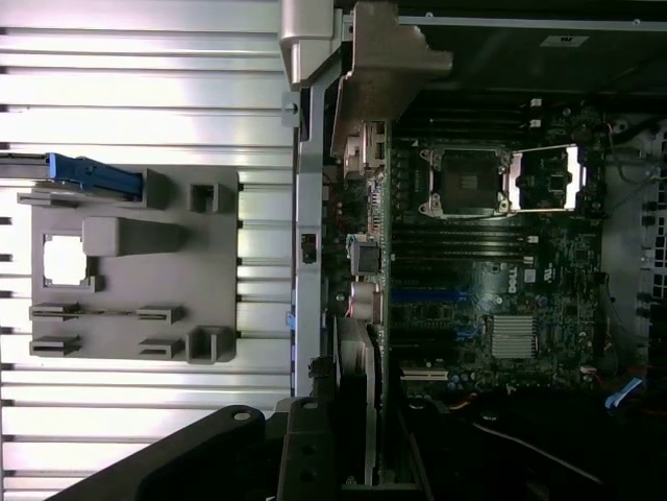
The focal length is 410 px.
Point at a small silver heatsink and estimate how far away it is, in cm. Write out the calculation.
Pixel: (513, 331)
Edge pixels: (491, 337), (534, 337)
Apparent span = 534 - 491 = 43 px
Real span: about 4.5 cm
Distance from the camera = focal length * real span / apparent span = 410 * 4.5 / 43 = 42.9 cm
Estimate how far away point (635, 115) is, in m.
0.436
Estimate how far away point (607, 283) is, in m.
0.398
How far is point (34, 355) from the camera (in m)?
0.417
